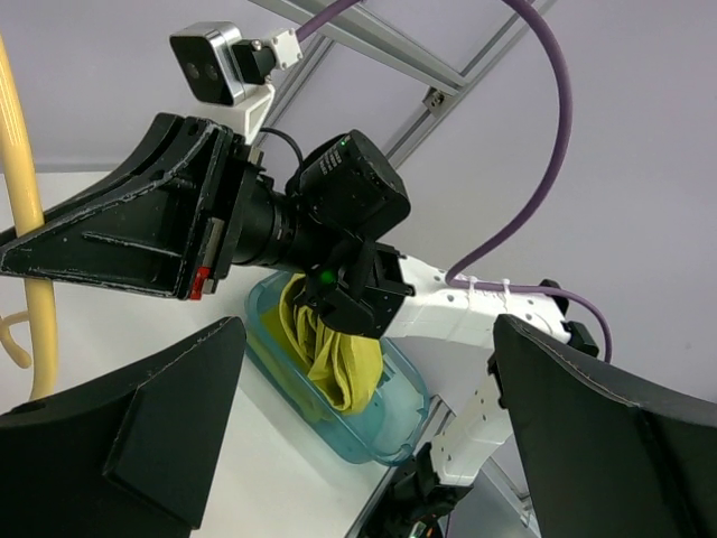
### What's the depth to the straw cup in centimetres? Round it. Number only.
Not in this picture.

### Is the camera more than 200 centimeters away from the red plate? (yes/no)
No red plate in view.

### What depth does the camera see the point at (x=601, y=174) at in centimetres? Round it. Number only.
76

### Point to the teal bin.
(x=392, y=416)

